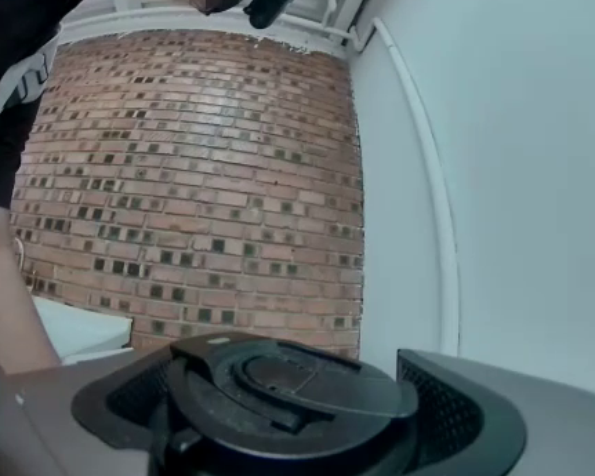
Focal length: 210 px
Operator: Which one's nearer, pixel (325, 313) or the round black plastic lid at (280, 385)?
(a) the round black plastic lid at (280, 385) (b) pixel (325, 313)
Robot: a
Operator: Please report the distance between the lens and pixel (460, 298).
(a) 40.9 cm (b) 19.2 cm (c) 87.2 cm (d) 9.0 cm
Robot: a
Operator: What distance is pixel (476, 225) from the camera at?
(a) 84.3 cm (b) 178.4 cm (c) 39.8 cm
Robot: c
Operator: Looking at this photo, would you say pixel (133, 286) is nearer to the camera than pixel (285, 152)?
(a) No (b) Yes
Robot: b
